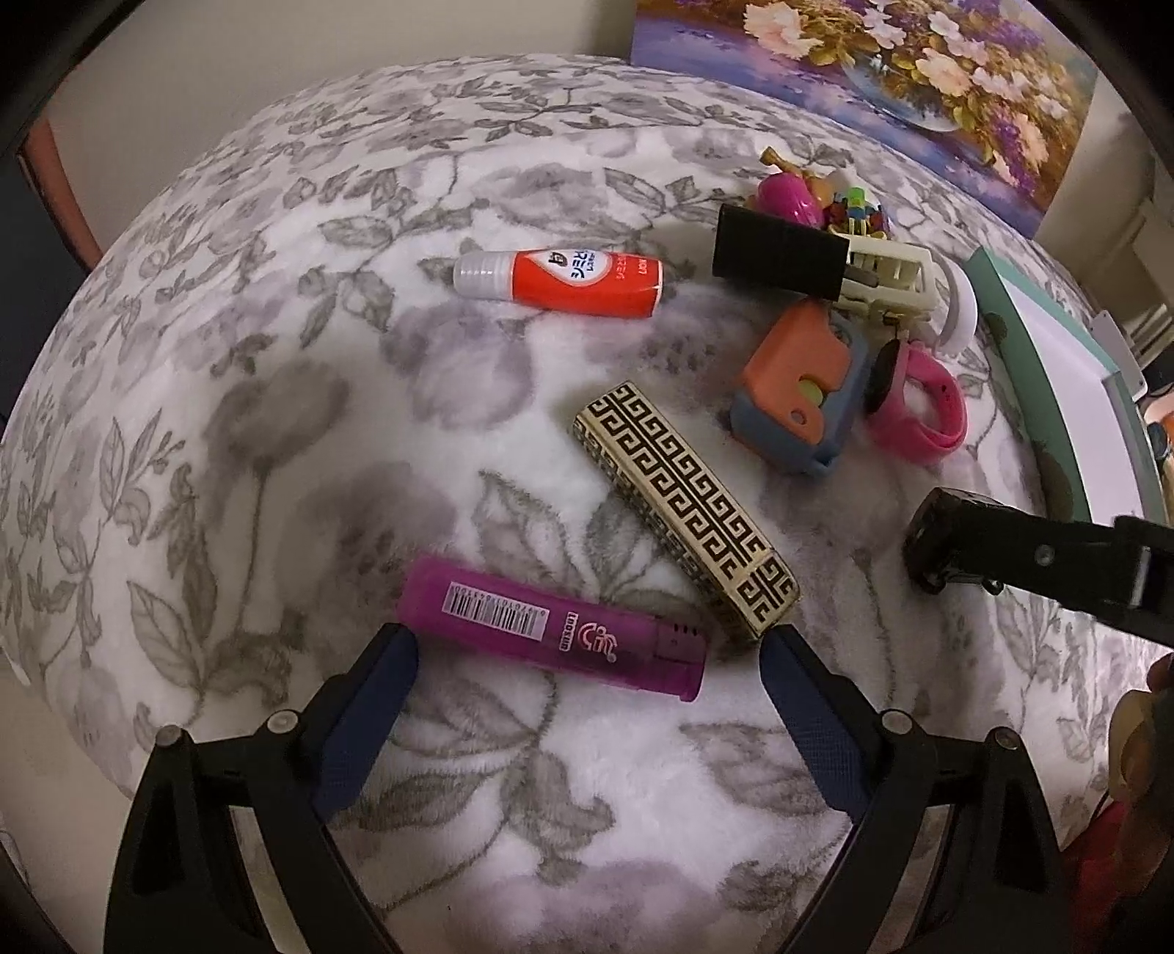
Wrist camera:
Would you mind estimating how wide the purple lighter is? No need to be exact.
2 centimetres
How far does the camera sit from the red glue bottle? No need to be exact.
14 centimetres
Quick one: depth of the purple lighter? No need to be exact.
11 centimetres
